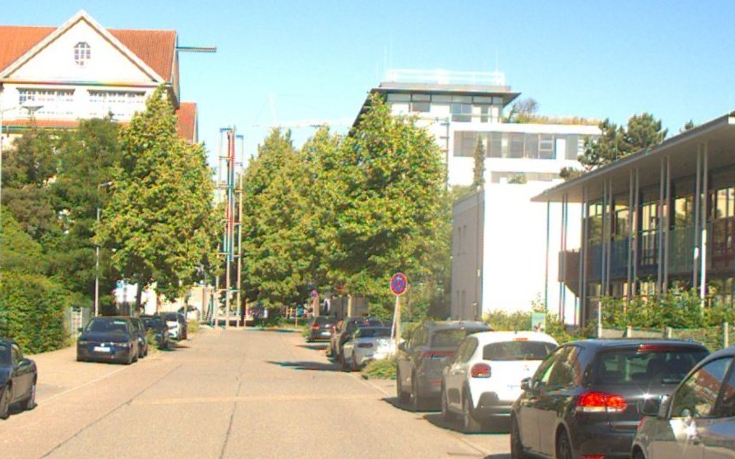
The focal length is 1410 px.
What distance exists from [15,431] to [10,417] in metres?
2.88

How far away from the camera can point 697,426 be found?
10.6 m

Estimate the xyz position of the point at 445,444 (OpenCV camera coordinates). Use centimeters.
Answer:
(109, 285, 1955)

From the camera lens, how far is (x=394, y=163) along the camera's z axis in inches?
1614

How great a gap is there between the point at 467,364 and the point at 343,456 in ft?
17.4

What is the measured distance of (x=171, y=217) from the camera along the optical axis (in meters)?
55.6

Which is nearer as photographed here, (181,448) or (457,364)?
(181,448)

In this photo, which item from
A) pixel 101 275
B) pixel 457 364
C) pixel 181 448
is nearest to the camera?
pixel 181 448

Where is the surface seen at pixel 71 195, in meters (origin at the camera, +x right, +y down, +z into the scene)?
(-14.54, -1.65, 68.69)

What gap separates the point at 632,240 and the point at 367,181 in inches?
559

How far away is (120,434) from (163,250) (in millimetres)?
35744

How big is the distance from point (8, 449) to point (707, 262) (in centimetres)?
3147

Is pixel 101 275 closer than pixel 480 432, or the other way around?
pixel 480 432

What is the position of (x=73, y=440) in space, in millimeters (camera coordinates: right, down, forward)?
(-3932, 2682, 18577)

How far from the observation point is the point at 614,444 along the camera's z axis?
43.7 feet

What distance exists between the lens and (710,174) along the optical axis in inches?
1702

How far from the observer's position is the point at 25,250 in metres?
68.3

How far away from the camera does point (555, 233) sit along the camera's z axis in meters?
76.1

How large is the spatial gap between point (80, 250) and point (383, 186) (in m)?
30.2

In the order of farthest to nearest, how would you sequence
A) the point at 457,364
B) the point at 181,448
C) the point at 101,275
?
the point at 101,275
the point at 457,364
the point at 181,448

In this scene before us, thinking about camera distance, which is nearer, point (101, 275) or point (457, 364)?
point (457, 364)

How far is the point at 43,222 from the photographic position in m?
71.4

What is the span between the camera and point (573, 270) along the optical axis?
63.1 meters
